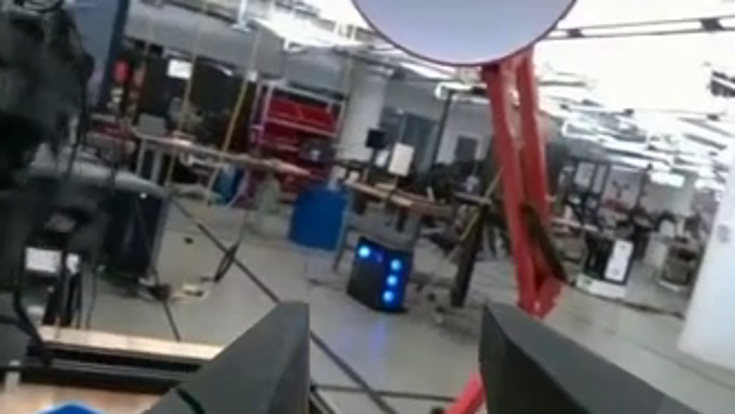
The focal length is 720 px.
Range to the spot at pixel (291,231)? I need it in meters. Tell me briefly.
Close to 5.74 m.
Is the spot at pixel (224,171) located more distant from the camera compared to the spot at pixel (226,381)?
Yes
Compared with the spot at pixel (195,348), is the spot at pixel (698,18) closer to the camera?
No
